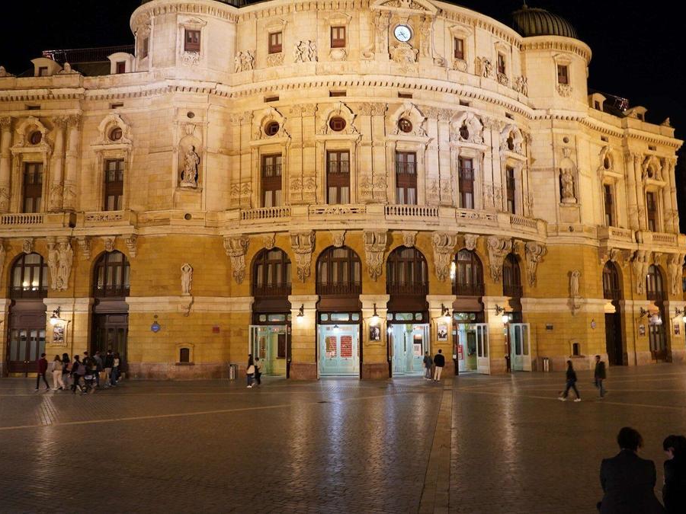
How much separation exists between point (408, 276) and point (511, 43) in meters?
19.9

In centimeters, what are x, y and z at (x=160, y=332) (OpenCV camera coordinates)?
(-1135, 470, 4121)

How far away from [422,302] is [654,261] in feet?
81.9

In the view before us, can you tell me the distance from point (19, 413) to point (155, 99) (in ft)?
81.4

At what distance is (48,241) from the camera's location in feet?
141

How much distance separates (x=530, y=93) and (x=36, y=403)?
3855 cm

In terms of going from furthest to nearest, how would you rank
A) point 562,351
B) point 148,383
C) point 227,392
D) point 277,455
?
point 562,351 > point 148,383 > point 227,392 > point 277,455

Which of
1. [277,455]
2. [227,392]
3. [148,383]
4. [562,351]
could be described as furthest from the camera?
[562,351]

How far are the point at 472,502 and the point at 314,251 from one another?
2905cm

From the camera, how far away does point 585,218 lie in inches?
1916

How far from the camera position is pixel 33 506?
39.1ft

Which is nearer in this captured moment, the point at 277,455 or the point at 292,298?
the point at 277,455

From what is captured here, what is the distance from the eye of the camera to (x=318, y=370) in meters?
40.7

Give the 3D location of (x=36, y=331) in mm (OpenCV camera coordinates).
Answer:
(-20056, 4900, 43637)

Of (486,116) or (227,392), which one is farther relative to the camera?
(486,116)

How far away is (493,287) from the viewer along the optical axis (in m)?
43.0

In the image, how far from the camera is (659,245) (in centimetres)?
5359

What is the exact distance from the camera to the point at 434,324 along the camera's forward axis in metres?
40.5

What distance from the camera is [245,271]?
137 ft

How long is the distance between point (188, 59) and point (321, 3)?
939cm

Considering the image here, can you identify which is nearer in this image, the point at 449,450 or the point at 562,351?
the point at 449,450

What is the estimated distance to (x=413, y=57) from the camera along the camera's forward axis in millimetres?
42374

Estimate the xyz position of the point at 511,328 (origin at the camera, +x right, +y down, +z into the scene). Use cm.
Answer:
(1183, 502, 4583)
